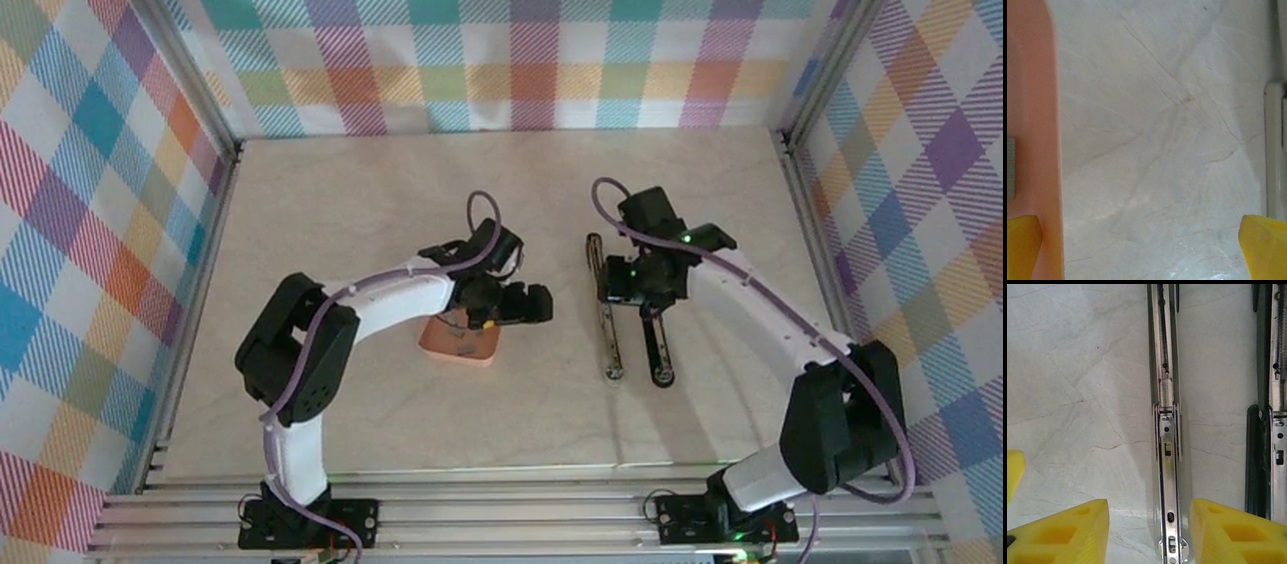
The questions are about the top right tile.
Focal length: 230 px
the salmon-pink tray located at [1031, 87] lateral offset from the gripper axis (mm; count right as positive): -46
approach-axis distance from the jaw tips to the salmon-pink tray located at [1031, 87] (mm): 29
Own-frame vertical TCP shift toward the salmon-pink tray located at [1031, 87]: up
